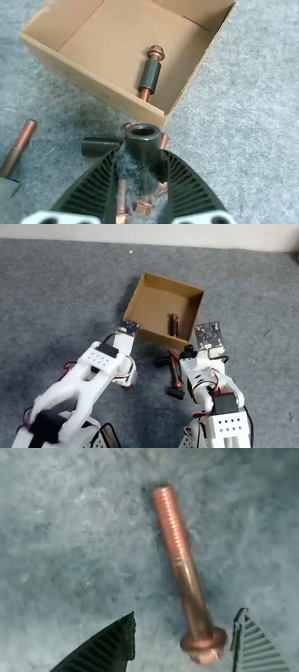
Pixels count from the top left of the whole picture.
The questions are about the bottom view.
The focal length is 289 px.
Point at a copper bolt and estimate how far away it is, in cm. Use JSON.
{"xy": [185, 572], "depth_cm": 11.7}
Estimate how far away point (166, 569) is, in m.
0.126
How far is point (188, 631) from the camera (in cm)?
12.8
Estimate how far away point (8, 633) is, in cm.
13.8
